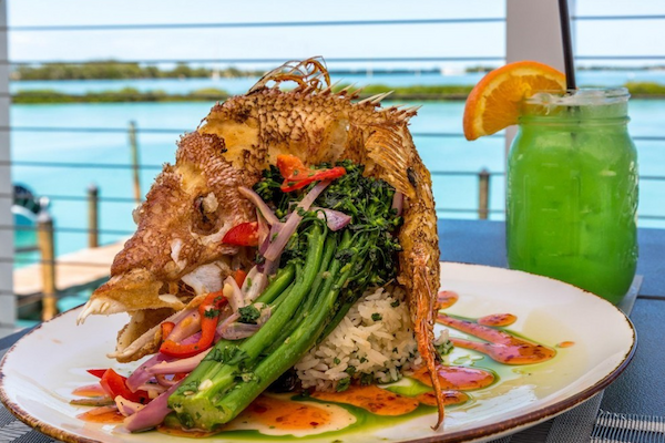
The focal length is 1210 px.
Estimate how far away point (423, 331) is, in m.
0.578
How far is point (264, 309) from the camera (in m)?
0.575
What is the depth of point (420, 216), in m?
0.622
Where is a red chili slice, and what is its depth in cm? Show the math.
Location: (205, 329)
Edges: (177, 357), (225, 297)
Span in pixels = √((225 − 177)² + (357 − 297)²) = 77 px
True span ≈ 3.7 cm
Depth = focal length × true span ÷ span in pixels = 1210 × 3.7 ÷ 77 = 58.1 cm
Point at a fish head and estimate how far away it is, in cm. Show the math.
Location: (177, 229)
Edges: (109, 313), (224, 143)
Span in pixels = √((224 − 109)² + (313 − 143)²) = 205 px
True span ≈ 10.5 cm
Depth = focal length × true span ÷ span in pixels = 1210 × 10.5 ÷ 205 = 62.0 cm
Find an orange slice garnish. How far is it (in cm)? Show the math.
Location: (507, 95)
Edges: (464, 124), (551, 67)
Span in pixels = √((551 − 464)² + (124 − 67)²) = 104 px
True span ≈ 6.4 cm
Depth = focal length × true span ÷ span in pixels = 1210 × 6.4 ÷ 104 = 74.5 cm
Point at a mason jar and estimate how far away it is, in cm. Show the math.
Location: (573, 192)
Edges: (569, 94), (580, 287)
Span in pixels = √((580 − 569)² + (287 − 94)²) = 193 px
True span ≈ 11.5 cm
Depth = focal length × true span ÷ span in pixels = 1210 × 11.5 ÷ 193 = 72.1 cm
